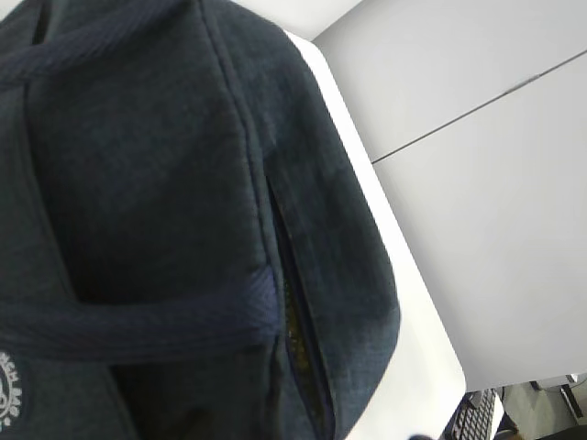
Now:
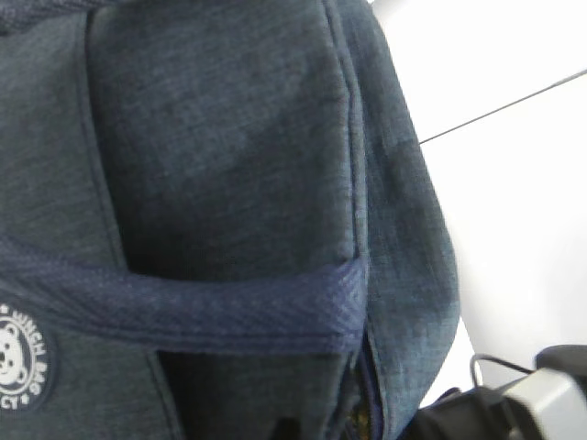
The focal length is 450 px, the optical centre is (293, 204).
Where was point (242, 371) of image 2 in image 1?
[184, 378]
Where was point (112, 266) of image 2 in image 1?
[63, 296]
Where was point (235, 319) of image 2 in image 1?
[169, 333]
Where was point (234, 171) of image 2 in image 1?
[162, 204]
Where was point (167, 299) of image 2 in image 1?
[111, 321]
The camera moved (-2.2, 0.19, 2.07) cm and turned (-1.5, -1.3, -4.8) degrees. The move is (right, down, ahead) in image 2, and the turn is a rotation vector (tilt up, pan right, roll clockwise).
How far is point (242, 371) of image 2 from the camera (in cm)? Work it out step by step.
In image 1: (184, 378)
Lens distortion: small
Without the rotation = (184, 378) rotated by (1.5, 1.3, 4.8) degrees = (182, 355)
Parallax in x = 182 - 242 = -60 px
Pixels from centre = 182 - 293 = -111 px
Depth = (focal length × move right - pixels from centre × move ahead) / parallax = (450 × (-2.2) - (-111) × 2.07) / (-60) = (-990 - (-229.77)) / (-60) = -760.23 / (-60) = 12.7 cm
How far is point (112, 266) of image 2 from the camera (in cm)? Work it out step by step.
In image 1: (63, 296)
Lens distortion: small
Without the rotation = (63, 296) rotated by (1.5, 1.3, 4.8) degrees = (70, 264)
Parallax in x = 70 - 112 = -42 px
Pixels from centre = 70 - 293 = -223 px
Depth = (focal length × move right - pixels from centre × move ahead) / parallax = (450 × (-2.2) - (-223) × 2.07) / (-42) = (-990 - (-461.61)) / (-42) = -528.39 / (-42) = 12.6 cm
